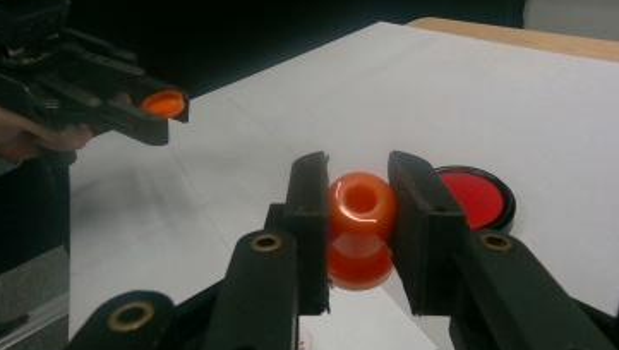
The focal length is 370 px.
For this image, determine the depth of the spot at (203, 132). About 42.6 cm
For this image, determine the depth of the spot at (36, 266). About 134.4 cm
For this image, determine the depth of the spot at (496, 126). About 30.6 cm
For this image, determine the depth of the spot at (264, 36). About 74.8 cm
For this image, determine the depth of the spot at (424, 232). About 6.7 cm
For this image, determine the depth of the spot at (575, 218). About 21.5 cm
